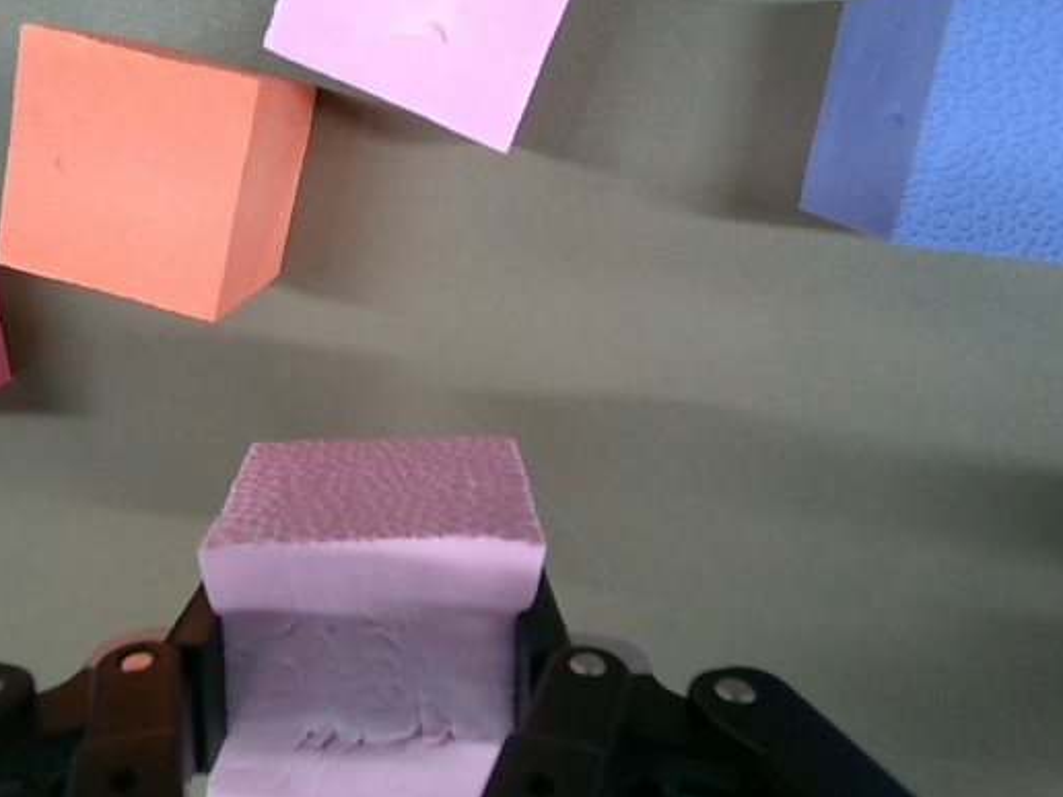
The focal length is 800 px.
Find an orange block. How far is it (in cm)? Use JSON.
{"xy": [155, 165], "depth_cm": 19.5}
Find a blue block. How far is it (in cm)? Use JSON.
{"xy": [946, 147], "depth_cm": 17.8}
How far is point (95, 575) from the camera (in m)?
0.30
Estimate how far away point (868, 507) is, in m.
0.26
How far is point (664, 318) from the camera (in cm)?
25.3
